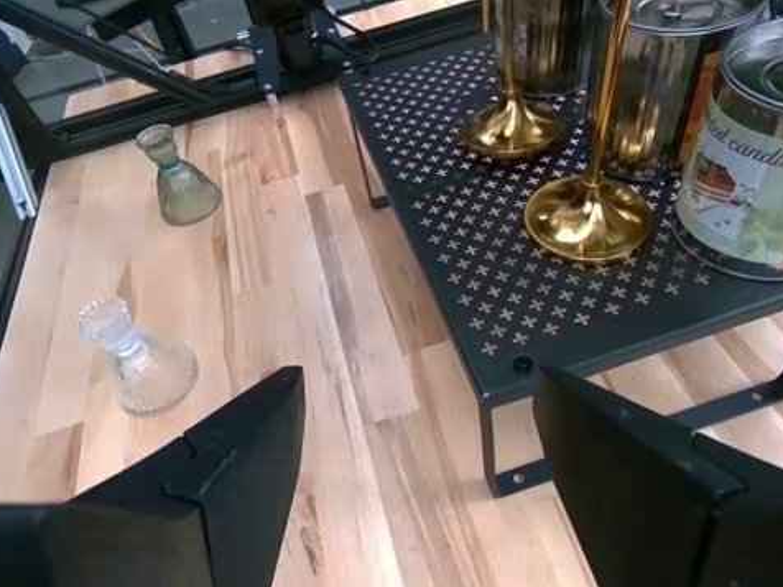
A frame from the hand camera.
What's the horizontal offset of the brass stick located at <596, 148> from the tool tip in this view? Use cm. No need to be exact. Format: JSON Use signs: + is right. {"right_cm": 10}
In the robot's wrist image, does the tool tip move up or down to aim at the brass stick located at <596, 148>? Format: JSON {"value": "up"}
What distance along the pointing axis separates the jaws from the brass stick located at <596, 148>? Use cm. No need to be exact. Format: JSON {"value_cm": 18}
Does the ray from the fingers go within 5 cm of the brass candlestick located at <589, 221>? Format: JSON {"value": false}
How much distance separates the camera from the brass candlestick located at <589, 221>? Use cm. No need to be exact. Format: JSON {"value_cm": 28}
